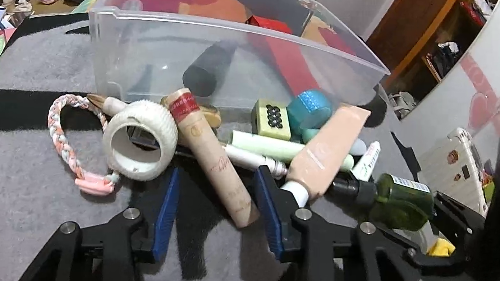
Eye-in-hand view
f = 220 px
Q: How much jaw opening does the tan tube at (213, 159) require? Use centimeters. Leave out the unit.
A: 1.5
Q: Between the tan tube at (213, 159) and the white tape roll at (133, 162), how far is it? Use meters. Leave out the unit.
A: 0.042
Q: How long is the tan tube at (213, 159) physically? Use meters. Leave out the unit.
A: 0.083
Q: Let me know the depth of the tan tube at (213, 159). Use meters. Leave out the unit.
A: 0.113
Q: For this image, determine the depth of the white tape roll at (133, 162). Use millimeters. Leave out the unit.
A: 106
